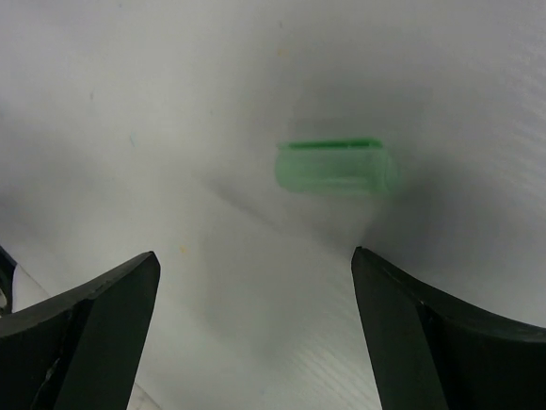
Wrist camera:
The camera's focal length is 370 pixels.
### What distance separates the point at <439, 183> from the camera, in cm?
12.8cm

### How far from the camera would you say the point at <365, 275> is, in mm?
131mm

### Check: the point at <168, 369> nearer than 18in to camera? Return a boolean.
true

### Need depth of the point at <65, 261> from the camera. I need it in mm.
276mm

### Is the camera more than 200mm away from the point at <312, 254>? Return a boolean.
false

